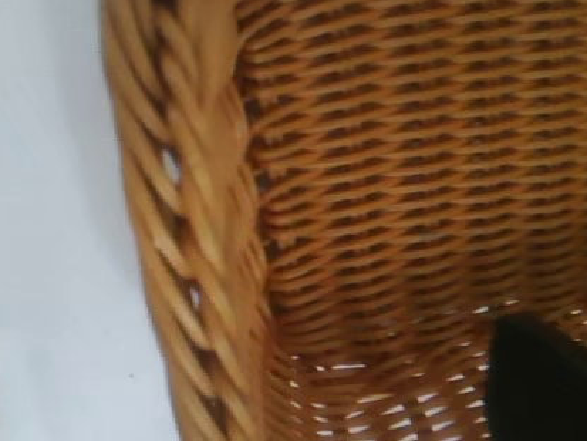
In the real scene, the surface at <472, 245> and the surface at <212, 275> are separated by 13.0 cm, point to point.
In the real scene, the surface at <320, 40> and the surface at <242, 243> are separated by 5.7 cm, point to point.
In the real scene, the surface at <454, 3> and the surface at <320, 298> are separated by 9.0 cm, point to point.
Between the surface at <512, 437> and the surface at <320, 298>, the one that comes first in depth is the surface at <512, 437>.
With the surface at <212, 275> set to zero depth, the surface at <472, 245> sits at 11.1 cm.
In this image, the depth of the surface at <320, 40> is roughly 19.2 cm.
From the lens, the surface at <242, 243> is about 19.3 cm away.
